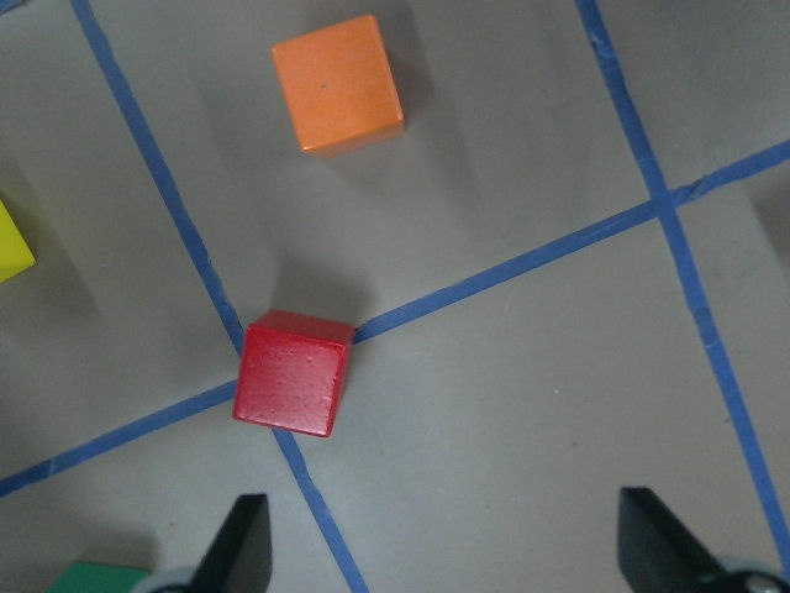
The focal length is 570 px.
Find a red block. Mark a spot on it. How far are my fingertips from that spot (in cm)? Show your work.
Where the fingertips would meet: pixel (441, 507), depth ≈ 16.0 cm
Red block: pixel (294, 355), depth ≈ 27.6 cm
Forward = object depth - fingertip depth = 27.6 - 16.0 = 11.6 cm
Right of the fingertips ≈ -6.3 cm
Down from the fingertips ≈ -3.0 cm
Distance = √(forward² + right² + down²) = √(11.6² + (-6.3)² + (-3.0)²) = 13.5 cm
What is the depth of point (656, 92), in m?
0.302
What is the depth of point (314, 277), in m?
0.320
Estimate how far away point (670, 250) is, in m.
0.314
